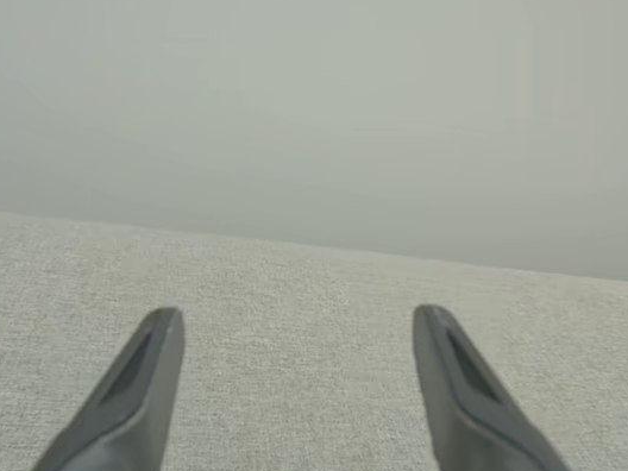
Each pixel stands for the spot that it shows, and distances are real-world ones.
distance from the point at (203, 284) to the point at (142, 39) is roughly 32.9 centimetres
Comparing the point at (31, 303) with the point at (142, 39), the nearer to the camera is the point at (31, 303).
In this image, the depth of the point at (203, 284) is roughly 35.6 centimetres.
